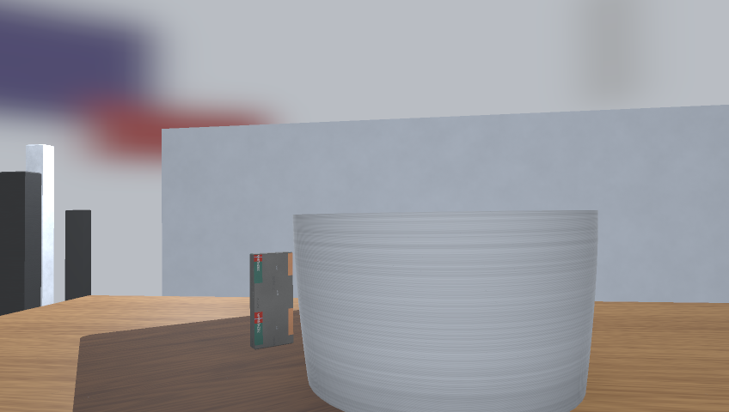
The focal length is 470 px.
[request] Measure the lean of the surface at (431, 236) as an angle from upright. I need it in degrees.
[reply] 2°.
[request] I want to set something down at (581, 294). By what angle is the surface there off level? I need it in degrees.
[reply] 85°.
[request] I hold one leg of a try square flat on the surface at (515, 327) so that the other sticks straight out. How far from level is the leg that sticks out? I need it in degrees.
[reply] 5°.
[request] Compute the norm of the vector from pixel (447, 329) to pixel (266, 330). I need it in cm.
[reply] 24.3cm.
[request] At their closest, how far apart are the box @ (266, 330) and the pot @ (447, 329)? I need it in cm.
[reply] 4.5cm.
